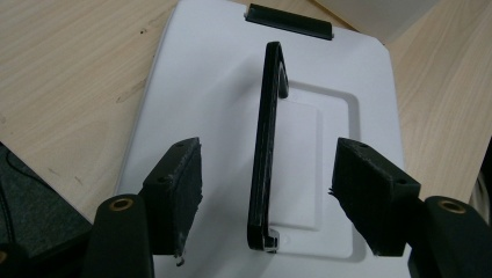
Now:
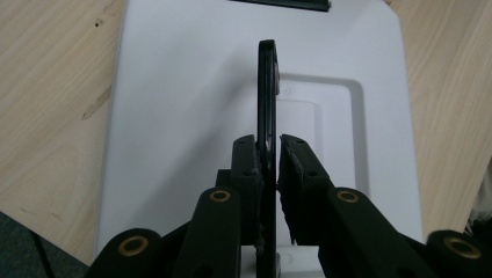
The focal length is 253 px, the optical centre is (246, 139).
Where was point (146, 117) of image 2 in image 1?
[174, 101]
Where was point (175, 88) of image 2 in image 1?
[202, 82]
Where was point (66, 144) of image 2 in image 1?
[99, 120]
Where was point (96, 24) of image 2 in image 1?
[141, 32]
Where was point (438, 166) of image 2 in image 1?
[426, 182]
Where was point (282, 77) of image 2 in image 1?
[290, 84]
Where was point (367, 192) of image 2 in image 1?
hidden
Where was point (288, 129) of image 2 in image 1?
[293, 124]
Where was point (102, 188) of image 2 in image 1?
[128, 153]
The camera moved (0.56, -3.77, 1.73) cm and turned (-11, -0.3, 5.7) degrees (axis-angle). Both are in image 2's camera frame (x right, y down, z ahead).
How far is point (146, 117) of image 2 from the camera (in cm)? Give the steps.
Match in image 1: (174, 101)
Lens distortion: small
Without the rotation = (174, 101) rotated by (11, 0.3, -5.7) degrees = (166, 57)
Parallax in y = 57 - 117 = -60 px
Pixels from centre = 57 - 139 = -82 px
Depth = (focal length · move down - pixels from centre · move ahead) / parallax = (253 · (-3.77) - (-82) · 1.73) / (-60) = (-953.81 - (-141.86)) / (-60) = -811.95 / (-60) = 13.5 cm
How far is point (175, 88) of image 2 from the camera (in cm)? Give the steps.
Match in image 1: (202, 82)
Lens distortion: small
Without the rotation = (202, 82) rotated by (11, 0.3, -5.7) degrees = (192, 33)
Parallax in y = 33 - 88 = -55 px
Pixels from centre = 33 - 139 = -106 px
Depth = (focal length · move down - pixels from centre · move ahead) / parallax = (253 · (-3.77) - (-106) · 1.73) / (-55) = (-953.81 - (-183.38)) / (-55) = -770.43 / (-55) = 14.0 cm
